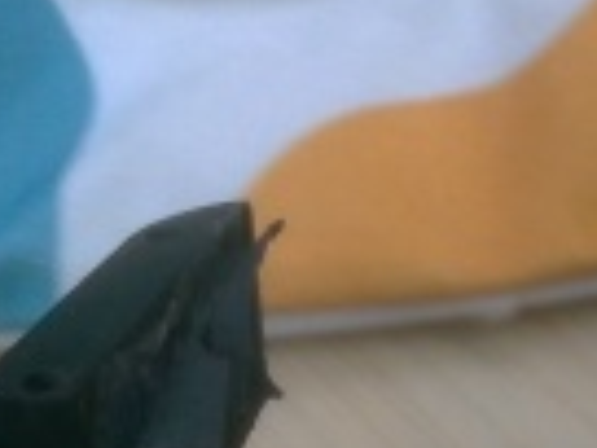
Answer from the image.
<question>What is the distance between the camera and the point at (414, 32)?</question>
<answer>Somewhere near 7.3 in.</answer>
<question>Which has more distance from the camera: the point at (283, 2) or the point at (559, 371)?</question>
<answer>The point at (283, 2).</answer>
<question>Report the point-to-point distance between the point at (414, 32) and the point at (392, 213).</question>
<answer>1.6 in or so.</answer>
<question>Estimate the distance from the camera to the point at (327, 419).</question>
<answer>It's roughly 6.3 in from the lens.</answer>
<question>How far from the camera would you say the point at (392, 213) is?</question>
<answer>6.5 in, roughly.</answer>
<question>Compute the depth of the point at (278, 94) in camera coordinates.</question>
<answer>That's 7.2 in.</answer>
<question>Is the point at (283, 336) more distant from the camera than 3.6 in? (yes/no)</question>
<answer>yes</answer>
